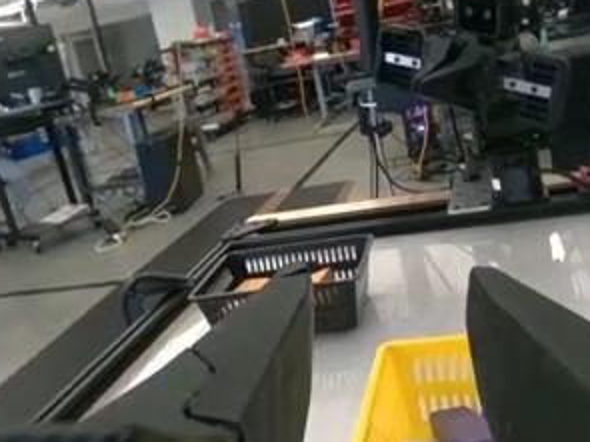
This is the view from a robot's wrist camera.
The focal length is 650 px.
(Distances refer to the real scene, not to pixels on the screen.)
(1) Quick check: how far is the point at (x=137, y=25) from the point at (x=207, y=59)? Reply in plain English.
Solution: The estimated distance from the point at (x=207, y=59) to the point at (x=137, y=25) is 2.1 ft.
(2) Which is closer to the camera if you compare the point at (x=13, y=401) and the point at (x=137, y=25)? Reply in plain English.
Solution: Looking at the point at (x=13, y=401) and the point at (x=137, y=25), what sits nearer the lens is the point at (x=13, y=401).
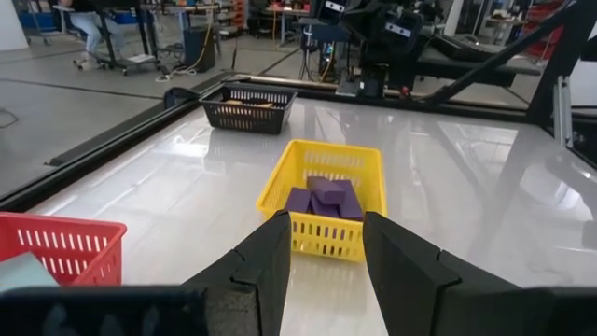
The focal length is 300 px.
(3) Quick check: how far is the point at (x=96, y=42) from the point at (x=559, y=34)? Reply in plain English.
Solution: The estimated distance from the point at (x=559, y=34) to the point at (x=96, y=42) is 19.0 ft.
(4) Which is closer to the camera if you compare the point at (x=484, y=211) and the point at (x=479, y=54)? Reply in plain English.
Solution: Looking at the point at (x=484, y=211) and the point at (x=479, y=54), what sits nearer the lens is the point at (x=484, y=211).
